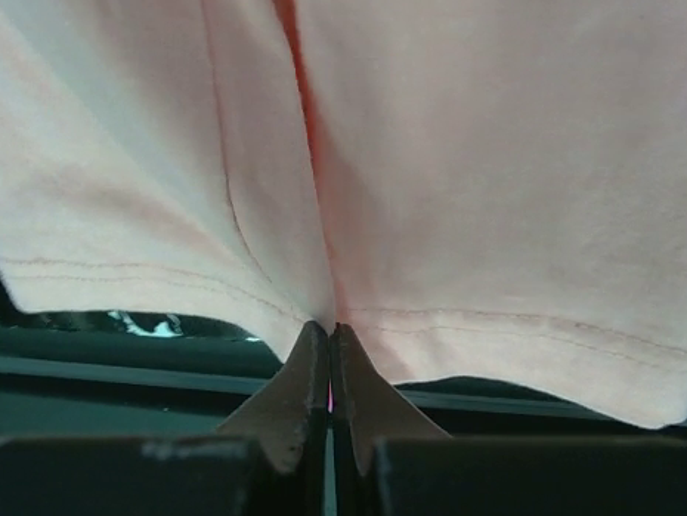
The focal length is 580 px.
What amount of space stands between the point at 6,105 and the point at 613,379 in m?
0.182

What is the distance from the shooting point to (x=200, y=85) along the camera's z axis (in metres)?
0.137

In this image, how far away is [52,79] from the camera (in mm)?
149

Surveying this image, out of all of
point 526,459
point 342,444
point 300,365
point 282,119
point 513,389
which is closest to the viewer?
point 526,459

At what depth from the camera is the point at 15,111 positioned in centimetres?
15.9

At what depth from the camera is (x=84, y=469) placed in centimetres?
3.3

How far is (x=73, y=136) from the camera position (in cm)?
15.9

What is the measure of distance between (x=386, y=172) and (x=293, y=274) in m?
0.038

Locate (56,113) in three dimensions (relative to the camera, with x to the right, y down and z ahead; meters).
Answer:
(-0.078, -0.039, 0.156)

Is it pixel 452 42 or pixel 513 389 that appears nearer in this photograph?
pixel 452 42

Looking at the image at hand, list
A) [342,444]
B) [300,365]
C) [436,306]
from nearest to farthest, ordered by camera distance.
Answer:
1. [342,444]
2. [300,365]
3. [436,306]

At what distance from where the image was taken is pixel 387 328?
17.0cm

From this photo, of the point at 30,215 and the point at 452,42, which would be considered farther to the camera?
the point at 30,215

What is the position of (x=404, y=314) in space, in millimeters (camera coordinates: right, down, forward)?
(17, 16, 167)

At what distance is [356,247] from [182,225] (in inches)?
2.00

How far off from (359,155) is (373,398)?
6.5cm

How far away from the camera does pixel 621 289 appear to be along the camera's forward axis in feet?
0.466

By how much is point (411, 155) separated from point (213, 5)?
0.056 metres

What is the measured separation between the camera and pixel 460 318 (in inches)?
6.40

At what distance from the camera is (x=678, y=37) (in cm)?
10.9

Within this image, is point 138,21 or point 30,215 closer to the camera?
point 138,21

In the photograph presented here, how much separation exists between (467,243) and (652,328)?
0.167ft

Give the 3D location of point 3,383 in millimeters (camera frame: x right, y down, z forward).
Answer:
(-163, 60, 272)
